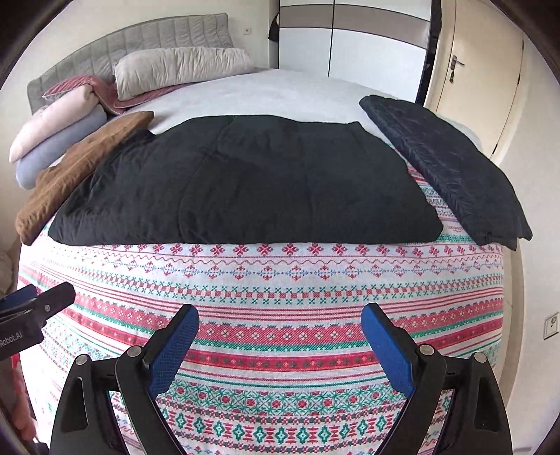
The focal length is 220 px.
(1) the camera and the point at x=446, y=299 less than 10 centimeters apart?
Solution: No.
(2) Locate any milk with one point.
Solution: Not in the image.
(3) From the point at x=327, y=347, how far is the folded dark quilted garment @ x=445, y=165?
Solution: 39.1 centimeters.
